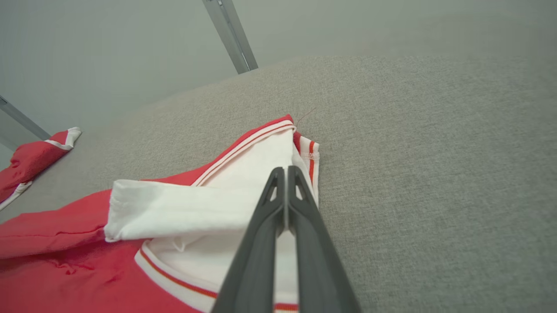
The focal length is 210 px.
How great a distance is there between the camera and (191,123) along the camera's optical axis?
1.007ft

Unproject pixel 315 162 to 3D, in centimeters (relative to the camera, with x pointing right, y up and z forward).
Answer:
(3.2, -0.6, 18.5)

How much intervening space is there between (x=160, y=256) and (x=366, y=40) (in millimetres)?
375

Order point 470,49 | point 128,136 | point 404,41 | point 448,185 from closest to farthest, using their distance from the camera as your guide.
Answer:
point 448,185 → point 470,49 → point 404,41 → point 128,136

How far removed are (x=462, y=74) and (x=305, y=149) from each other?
180mm

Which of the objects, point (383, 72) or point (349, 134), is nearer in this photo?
point (349, 134)

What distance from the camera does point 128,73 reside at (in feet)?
2.261

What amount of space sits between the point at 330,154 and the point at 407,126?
0.072 meters

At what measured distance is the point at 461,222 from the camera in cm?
12.8

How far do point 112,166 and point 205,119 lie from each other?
5.85 inches

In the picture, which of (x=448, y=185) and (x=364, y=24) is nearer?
(x=448, y=185)

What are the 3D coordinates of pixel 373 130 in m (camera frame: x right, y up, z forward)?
(0.086, 0.023, 0.194)

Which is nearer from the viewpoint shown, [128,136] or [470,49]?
[470,49]

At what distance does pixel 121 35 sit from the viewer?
607 millimetres

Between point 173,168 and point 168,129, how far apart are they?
98 millimetres

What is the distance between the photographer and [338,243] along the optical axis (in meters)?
0.141

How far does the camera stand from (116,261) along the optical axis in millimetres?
170

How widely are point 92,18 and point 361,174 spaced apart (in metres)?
0.820

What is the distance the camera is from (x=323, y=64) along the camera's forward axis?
30.7 cm

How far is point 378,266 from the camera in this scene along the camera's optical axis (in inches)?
4.99

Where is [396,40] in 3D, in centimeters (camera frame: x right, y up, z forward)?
(16.6, 16.2, 29.5)

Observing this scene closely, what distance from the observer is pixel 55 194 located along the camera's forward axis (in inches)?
11.87

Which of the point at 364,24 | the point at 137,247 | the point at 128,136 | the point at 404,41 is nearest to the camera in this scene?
the point at 137,247
